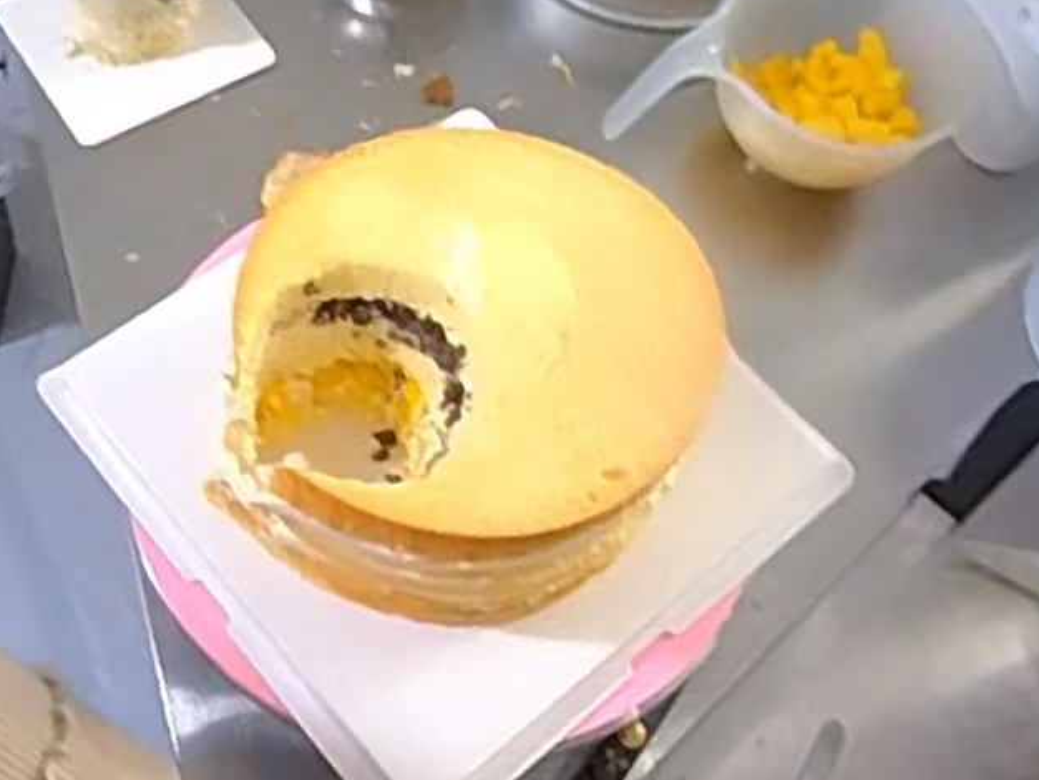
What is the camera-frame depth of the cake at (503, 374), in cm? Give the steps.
Edge pixels: (231, 374), (723, 374)
True size across the line of sight: about 20.4 cm
Size in the image = 723 - 231 = 492 px
Focal length: about 1270 px
Depth = focal length * true size / size in the image = 1270 * 20.4 / 492 = 52.7 cm
